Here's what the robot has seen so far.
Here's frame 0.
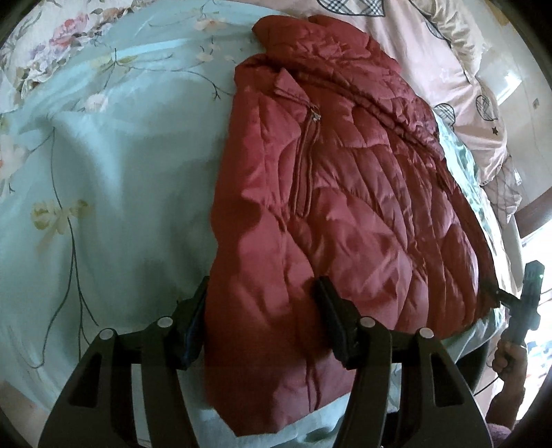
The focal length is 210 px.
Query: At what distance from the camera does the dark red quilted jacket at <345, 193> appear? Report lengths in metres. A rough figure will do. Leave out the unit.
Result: 0.18
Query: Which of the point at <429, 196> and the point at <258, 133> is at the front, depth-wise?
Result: point at <258, 133>
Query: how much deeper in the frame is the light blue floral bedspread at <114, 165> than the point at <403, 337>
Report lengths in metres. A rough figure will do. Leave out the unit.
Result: 0.07
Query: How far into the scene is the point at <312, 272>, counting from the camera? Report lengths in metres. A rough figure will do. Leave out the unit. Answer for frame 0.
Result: 0.11
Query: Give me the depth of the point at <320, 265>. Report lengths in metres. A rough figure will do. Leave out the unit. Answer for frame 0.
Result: 0.13
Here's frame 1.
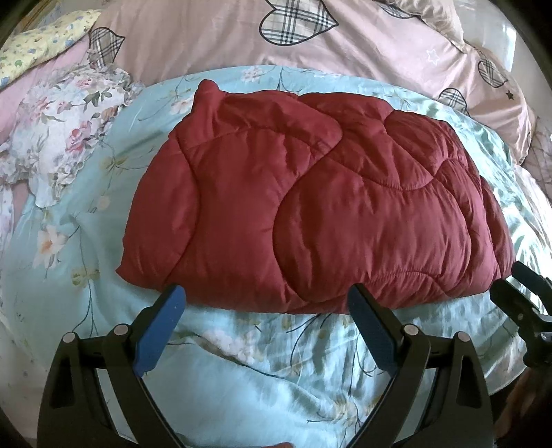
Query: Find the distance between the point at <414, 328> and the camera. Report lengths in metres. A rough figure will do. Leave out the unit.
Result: 0.06
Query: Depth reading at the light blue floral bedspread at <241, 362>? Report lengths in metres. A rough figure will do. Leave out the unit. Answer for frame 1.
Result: 0.17
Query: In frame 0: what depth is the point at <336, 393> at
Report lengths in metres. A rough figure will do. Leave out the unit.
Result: 0.08
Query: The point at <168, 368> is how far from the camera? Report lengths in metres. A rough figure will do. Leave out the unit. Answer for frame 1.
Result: 0.15
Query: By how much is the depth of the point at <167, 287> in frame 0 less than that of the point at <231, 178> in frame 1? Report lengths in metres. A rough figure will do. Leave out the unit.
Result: 0.05
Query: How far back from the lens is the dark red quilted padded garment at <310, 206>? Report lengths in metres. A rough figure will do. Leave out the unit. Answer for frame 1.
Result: 0.16
